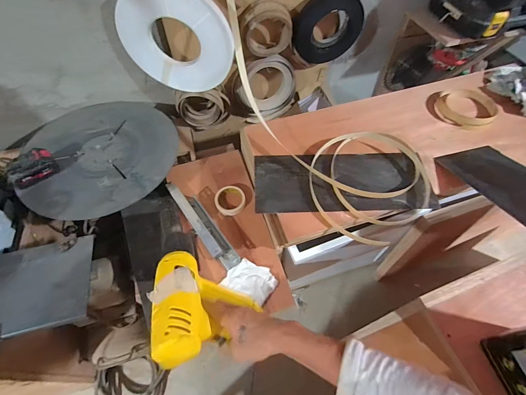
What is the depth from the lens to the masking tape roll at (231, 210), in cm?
93.8
